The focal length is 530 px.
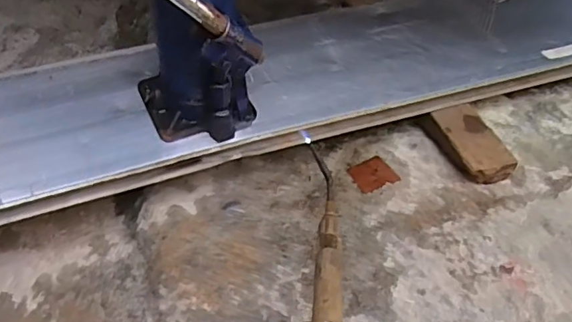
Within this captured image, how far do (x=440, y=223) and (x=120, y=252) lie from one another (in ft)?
1.339

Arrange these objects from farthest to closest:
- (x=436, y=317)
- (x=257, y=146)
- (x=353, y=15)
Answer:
(x=353, y=15), (x=257, y=146), (x=436, y=317)

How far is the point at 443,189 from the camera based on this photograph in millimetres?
717

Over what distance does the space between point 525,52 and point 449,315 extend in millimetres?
408

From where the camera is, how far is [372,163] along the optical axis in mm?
746

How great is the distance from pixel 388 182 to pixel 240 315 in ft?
0.887

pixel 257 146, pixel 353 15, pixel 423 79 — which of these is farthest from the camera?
pixel 353 15

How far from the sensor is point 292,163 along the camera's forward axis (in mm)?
740

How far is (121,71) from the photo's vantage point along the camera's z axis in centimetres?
70.0

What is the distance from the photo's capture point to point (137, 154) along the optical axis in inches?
24.52

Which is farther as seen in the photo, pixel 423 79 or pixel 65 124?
pixel 423 79

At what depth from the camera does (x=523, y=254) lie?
64.7 centimetres

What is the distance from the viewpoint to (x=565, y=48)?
79.8cm

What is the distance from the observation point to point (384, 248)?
0.651m

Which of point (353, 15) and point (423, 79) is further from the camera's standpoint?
point (353, 15)

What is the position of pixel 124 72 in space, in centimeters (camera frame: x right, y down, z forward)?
(-21.7, -11.8, 70.0)

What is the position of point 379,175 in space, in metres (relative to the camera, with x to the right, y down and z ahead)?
(0.126, 0.019, 0.733)

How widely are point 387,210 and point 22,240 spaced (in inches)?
19.06

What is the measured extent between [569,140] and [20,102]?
74.5 centimetres

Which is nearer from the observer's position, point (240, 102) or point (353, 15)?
point (240, 102)

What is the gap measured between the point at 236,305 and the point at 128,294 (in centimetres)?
14.4

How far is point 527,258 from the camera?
64.2 centimetres

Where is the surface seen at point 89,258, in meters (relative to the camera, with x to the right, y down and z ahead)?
(-0.255, 0.126, 0.676)
